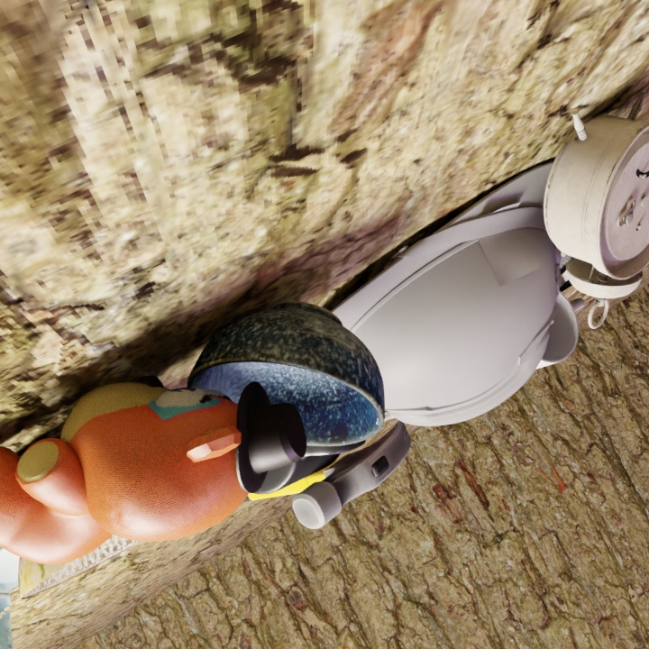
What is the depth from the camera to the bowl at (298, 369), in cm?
48.9
